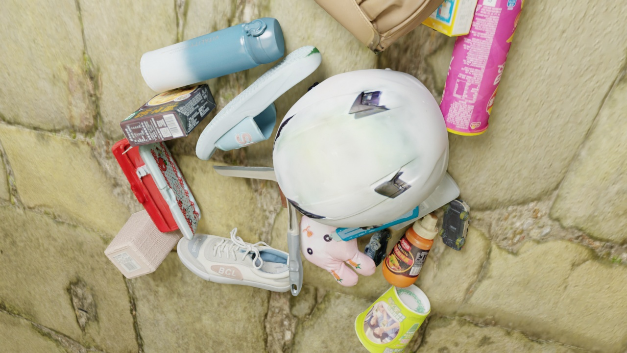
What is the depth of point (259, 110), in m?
0.635
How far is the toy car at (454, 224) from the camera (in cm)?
74.1
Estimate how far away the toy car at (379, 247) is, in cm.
81.1
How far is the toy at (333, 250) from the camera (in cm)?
80.5
